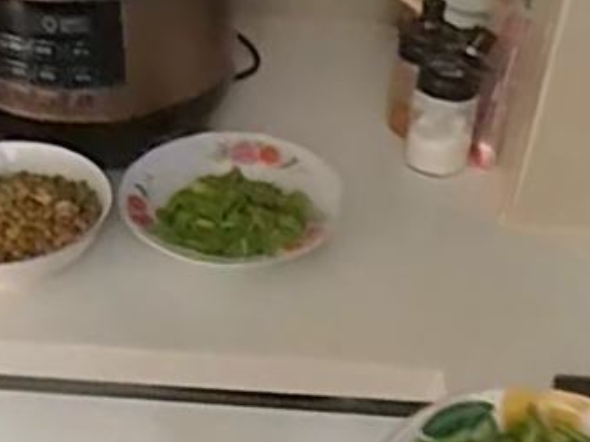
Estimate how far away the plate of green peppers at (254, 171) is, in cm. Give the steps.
Endpoints: (118, 199), (340, 199)
Real size ≈ 20.2 cm
Size in pixels = 340 - 118 = 222 px
Focal length ≈ 1030 px
Distance = focal length · real size / size in pixels = 1030 · 20.2 / 222 = 93.7 cm
